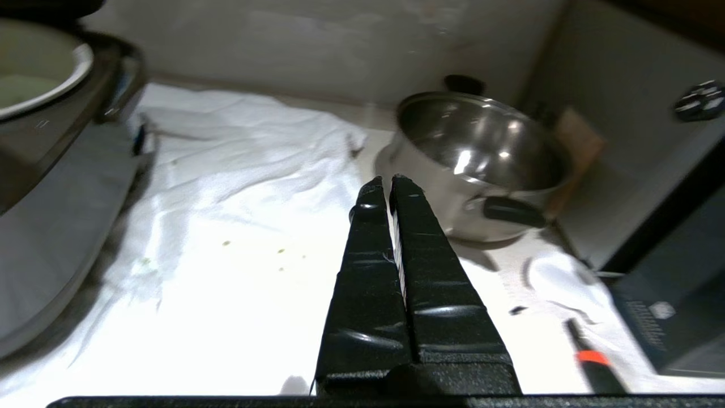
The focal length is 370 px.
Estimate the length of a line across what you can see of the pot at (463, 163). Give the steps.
True size ≈ 20.3 cm
Endpoints: (397, 131), (545, 203)
Size in the image = √((545 - 397)² + (203 - 131)²) = 165 px
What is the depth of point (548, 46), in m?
0.613
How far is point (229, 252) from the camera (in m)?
0.401
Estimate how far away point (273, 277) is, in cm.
38.8
